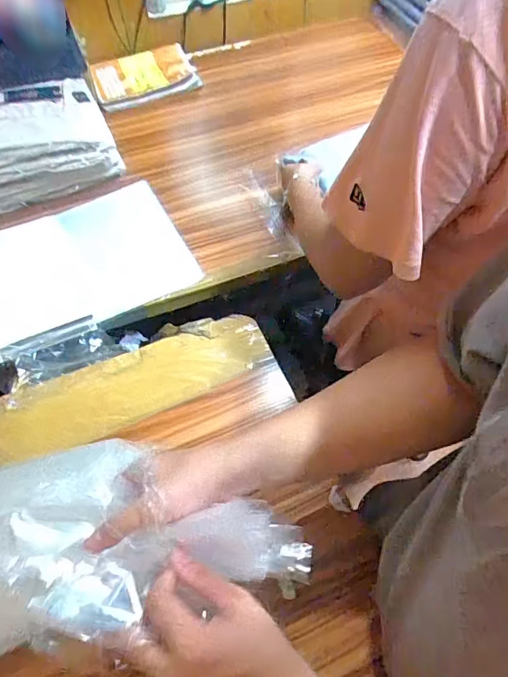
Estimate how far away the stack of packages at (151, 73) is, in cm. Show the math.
Edge pixels: (94, 92), (193, 66)
Actual size ≈ 20.1 cm
Apparent size = √((193 - 94)² + (92 - 66)²) = 102 px
Focal length ≈ 460 px
Distance = focal length · actual size / apparent size = 460 · 20.1 / 102 = 90.6 cm
